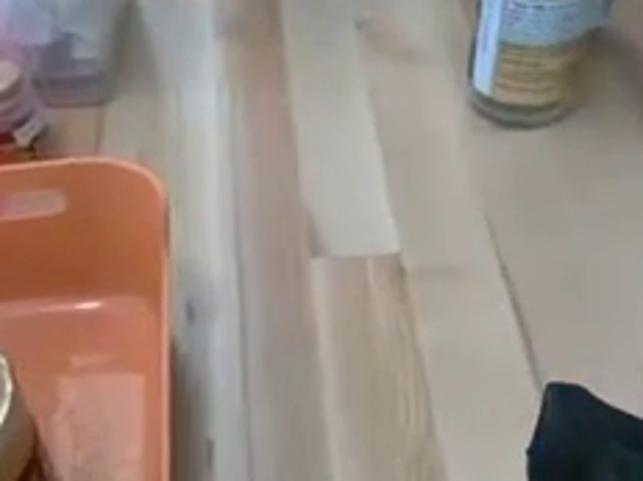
What's the camera's distance to the surface at (168,173)?
Close to 0.498 meters.
What's the camera's distance to the surface at (438,404)?
Close to 0.392 meters.
What's the camera's distance to the surface at (162,243)?
Close to 0.383 meters.
What's the camera's distance to the surface at (318,340)?
Close to 0.416 meters.
What's the camera's distance to the surface at (107,240)?
Close to 0.405 meters.
What's the camera's distance to the surface at (329,184)?
Close to 0.487 meters.
Straight-line distance, the surface at (318,340) to the surface at (168,173)?
Best guess: 0.143 meters.
